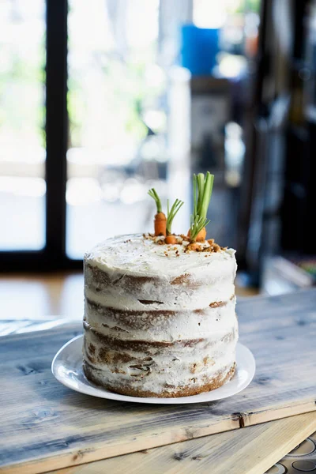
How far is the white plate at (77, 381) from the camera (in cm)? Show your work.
Edge pixels: (51, 366), (254, 376)
Real size ≈ 24.0 cm
Size in pixels = √((254 − 51)² + (376 − 366)²) = 203 px
Focal length ≈ 1020 px
Distance = focal length × real size / size in pixels = 1020 × 24.0 / 203 = 120.6 cm
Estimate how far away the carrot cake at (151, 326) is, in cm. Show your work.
Edge pixels: (160, 237), (160, 397)
Real size ≈ 18.0 cm
Size in pixels = 397 − 237 = 160 px
Distance = focal length × real size / size in pixels = 1020 × 18.0 / 160 = 114.8 cm
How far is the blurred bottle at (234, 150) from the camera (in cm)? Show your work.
Edge pixels: (233, 121), (233, 187)
Real size ≈ 27.6 cm
Size in pixels = 187 − 121 = 66 px
Distance = focal length × real size / size in pixels = 1020 × 27.6 / 66 = 426.5 cm
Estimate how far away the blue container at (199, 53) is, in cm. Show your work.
Edge pixels: (193, 25), (193, 75)
Real size ≈ 20.5 cm
Size in pixels = 75 − 25 = 50 px
Distance = focal length × real size / size in pixels = 1020 × 20.5 / 50 = 418.2 cm
